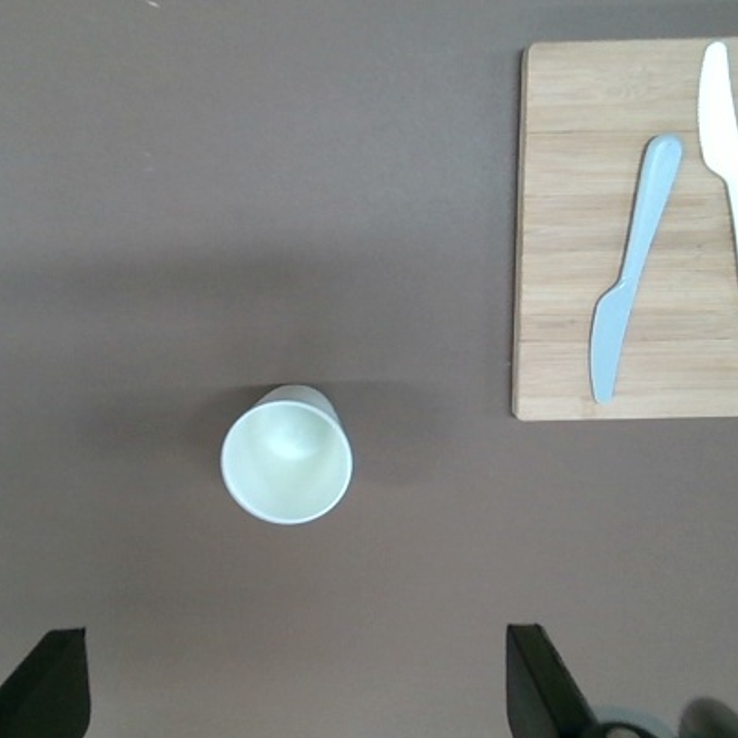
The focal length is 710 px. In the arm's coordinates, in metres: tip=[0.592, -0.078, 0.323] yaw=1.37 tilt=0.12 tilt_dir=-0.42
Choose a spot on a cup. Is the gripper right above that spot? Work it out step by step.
Cup: at (285, 450)
Where the gripper would land: (335, 355)
Gap right in the image ≈ -0.034 m
Gap up in the image ≈ -0.064 m
Image right, in the arm's axes = (cos(yaw), sin(yaw)) = (cos(1.37), sin(1.37)) = (0.199, 0.980)
Image up, in the arm's axes = (-sin(yaw), cos(yaw)) = (-0.980, 0.199)
Move = gap right · image right + gap up · image up = -0.034 · (0.199, 0.980) + (-0.064) · (-0.980, 0.199) = (0.056, -0.046) m
Goal = tip + move = (0.592, -0.078) + (0.056, -0.046) = (0.648, -0.124) m
Length of the move = √(0.056² + (-0.046)²) = 0.072 m
Lined up (within 0.02 m)? 0.072 ≥ 0.02, so no
